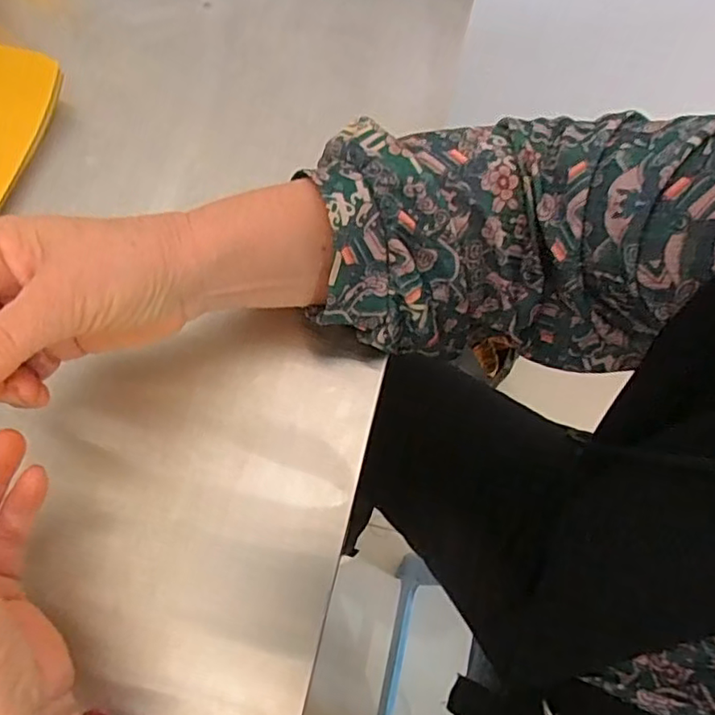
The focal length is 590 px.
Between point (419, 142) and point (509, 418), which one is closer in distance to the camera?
point (419, 142)

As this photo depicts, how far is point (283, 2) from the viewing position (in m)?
0.450

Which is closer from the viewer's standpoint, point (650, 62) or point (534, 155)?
point (534, 155)

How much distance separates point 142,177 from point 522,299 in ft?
0.822

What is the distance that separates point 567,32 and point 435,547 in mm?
613

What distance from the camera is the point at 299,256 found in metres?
0.296

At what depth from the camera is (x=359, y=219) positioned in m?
0.301

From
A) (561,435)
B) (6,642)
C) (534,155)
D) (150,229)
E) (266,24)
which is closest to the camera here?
(6,642)

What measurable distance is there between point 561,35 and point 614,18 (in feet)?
0.185

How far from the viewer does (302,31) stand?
1.455 feet

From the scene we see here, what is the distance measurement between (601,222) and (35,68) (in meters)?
0.358

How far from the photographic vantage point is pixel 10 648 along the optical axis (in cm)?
19.5

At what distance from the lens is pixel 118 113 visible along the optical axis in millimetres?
400

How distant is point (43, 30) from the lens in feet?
1.441

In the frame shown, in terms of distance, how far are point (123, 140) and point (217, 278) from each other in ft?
0.577

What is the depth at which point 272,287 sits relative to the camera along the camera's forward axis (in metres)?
0.305

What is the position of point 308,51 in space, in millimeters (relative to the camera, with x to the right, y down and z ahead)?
(-38, -217, 440)

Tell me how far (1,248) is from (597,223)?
277mm

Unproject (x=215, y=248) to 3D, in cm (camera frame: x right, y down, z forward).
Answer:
(-6.7, -5.0, 27.4)

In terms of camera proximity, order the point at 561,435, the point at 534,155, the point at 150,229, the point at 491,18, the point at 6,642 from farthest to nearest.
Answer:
the point at 491,18
the point at 561,435
the point at 534,155
the point at 150,229
the point at 6,642

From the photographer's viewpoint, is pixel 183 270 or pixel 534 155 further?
pixel 534 155

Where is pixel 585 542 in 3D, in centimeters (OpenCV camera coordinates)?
(20.2, 16.8, 53.3)

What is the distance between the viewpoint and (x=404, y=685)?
0.928 meters
